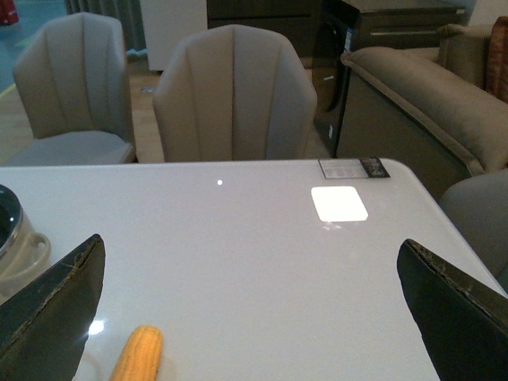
> how much do we translate the arm in the plane at right angles to the fingers to target the corn at 138,362
left: 0.096 m and down: 0.293 m
> Suppose you drive the end effector forward by 0.3 m. Would you still come up short of the corn at 138,362? Yes or no?
no
